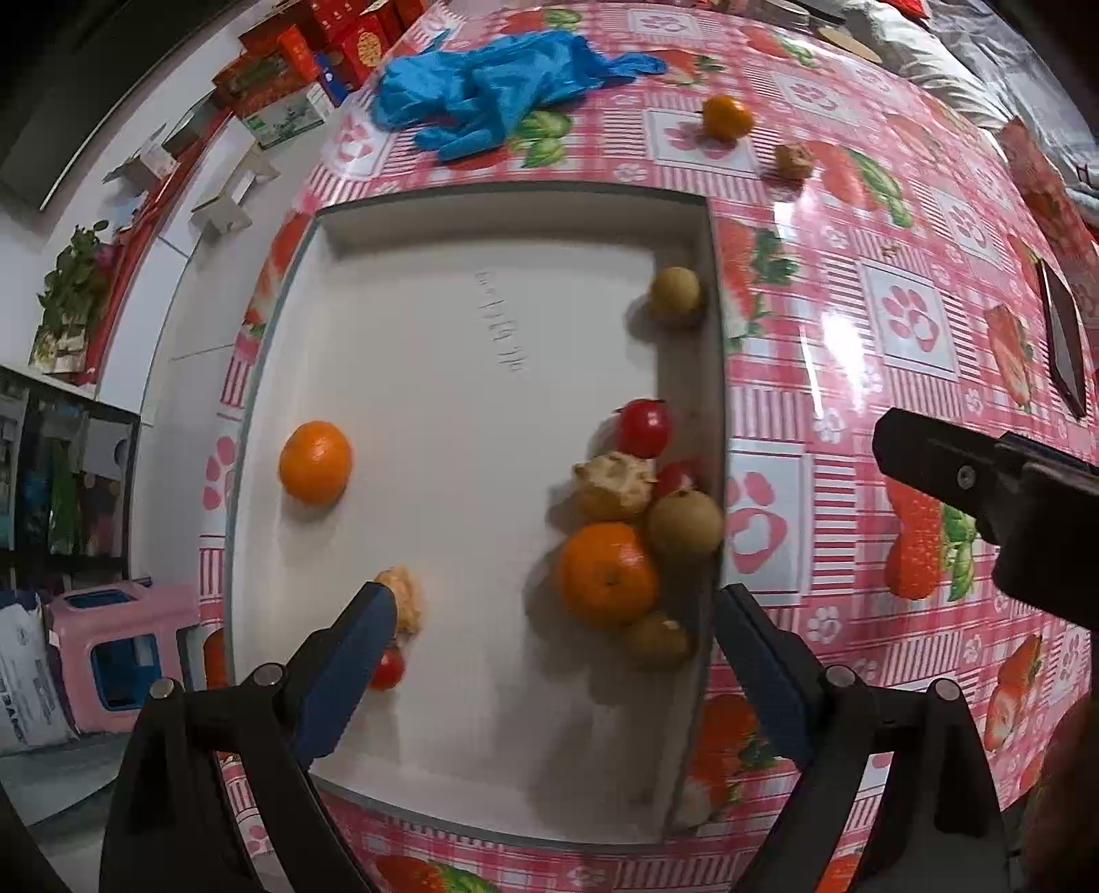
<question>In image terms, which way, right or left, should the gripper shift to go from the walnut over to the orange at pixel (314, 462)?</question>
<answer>left</answer>
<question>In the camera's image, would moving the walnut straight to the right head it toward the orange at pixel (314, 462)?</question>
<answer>no</answer>
